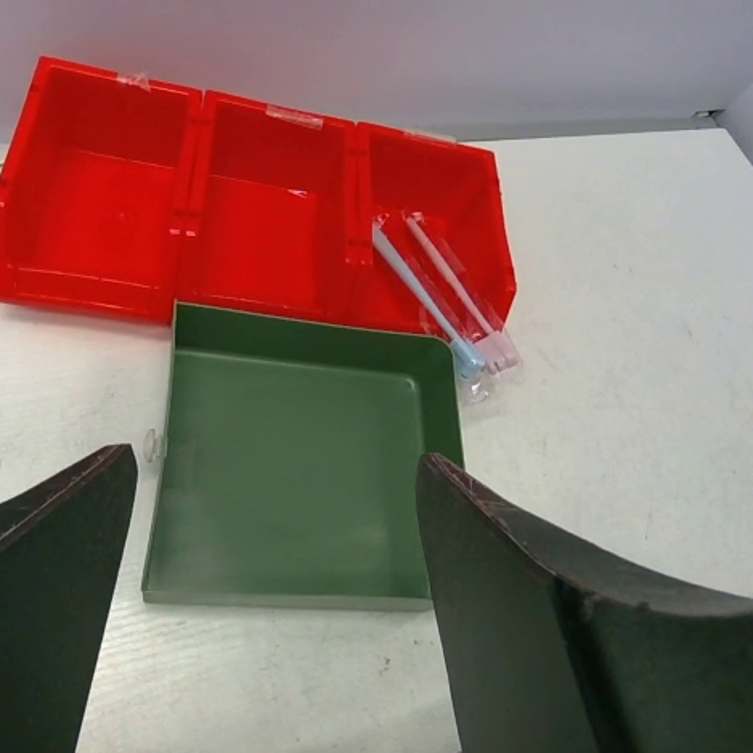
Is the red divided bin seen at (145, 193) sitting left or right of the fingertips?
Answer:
left
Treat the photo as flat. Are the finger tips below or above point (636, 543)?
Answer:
above
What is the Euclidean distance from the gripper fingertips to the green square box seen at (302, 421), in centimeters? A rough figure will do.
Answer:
31 cm
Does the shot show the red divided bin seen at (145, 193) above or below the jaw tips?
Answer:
above
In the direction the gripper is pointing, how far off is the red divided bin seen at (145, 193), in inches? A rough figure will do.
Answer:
14 in
